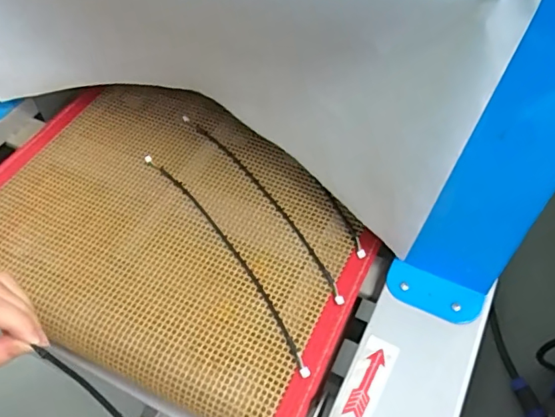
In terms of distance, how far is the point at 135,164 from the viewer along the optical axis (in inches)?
21.17

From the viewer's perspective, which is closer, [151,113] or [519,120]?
[519,120]

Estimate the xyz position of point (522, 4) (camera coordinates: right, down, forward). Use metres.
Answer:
(0.113, -0.094, 0.234)

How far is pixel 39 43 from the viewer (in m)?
0.503

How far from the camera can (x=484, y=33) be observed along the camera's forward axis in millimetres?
253

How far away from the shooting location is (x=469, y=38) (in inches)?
10.29

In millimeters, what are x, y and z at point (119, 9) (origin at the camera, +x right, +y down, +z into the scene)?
(-131, -165, 425)

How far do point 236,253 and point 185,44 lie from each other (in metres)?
0.192

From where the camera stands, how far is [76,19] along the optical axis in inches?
17.87

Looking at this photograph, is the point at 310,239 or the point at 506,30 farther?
the point at 310,239

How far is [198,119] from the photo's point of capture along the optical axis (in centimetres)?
55.8

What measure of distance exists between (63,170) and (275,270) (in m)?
0.260

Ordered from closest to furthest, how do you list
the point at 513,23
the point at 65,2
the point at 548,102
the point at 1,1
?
1. the point at 513,23
2. the point at 548,102
3. the point at 65,2
4. the point at 1,1

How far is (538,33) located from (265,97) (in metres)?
0.235

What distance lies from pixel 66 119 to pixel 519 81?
481 mm

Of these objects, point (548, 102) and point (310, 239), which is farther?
point (310, 239)

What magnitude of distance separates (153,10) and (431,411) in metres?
0.375

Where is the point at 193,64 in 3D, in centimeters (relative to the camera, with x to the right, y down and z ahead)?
(-8.0, -13.5, 48.0)

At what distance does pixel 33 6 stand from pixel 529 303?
1192 millimetres

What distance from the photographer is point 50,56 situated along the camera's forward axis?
51.4 cm

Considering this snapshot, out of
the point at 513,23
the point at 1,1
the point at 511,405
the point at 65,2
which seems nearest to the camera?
the point at 513,23

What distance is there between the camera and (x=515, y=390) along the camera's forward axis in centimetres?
96.5

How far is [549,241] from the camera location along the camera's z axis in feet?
3.857
